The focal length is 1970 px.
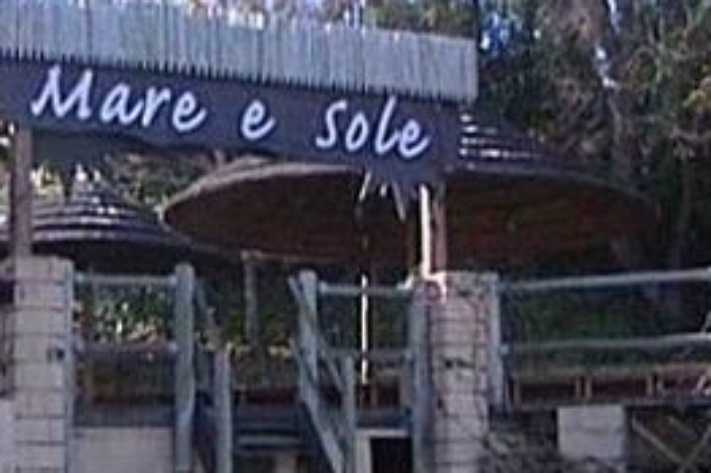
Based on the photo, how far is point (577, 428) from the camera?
1477 cm

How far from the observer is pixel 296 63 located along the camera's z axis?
14386 mm

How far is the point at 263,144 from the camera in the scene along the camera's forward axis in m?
14.2

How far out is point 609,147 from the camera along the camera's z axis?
24879 millimetres

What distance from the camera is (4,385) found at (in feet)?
42.7

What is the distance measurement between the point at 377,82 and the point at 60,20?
8.40 feet

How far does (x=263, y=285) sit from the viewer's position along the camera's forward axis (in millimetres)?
24191

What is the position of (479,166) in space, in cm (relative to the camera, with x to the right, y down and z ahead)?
(99, -56, 1577)

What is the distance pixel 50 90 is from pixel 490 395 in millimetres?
4046

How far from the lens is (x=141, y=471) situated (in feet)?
44.9

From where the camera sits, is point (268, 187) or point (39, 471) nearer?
point (39, 471)

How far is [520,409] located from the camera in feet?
49.1

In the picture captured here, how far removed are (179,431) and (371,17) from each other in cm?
1391

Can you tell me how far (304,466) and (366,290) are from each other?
1378mm

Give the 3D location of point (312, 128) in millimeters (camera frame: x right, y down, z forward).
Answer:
(-317, -793, 14447)

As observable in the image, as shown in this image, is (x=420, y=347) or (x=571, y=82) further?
(x=571, y=82)

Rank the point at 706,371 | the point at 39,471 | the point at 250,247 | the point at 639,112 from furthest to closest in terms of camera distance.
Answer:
the point at 639,112 → the point at 250,247 → the point at 706,371 → the point at 39,471

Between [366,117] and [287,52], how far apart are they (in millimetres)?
791

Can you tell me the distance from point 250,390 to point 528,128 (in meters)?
9.28

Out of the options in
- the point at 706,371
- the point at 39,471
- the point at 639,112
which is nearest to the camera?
the point at 39,471

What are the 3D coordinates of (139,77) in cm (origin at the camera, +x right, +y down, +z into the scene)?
(-151, -111, 1374)

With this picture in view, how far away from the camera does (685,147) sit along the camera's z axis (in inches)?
950

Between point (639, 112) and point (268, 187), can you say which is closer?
point (268, 187)
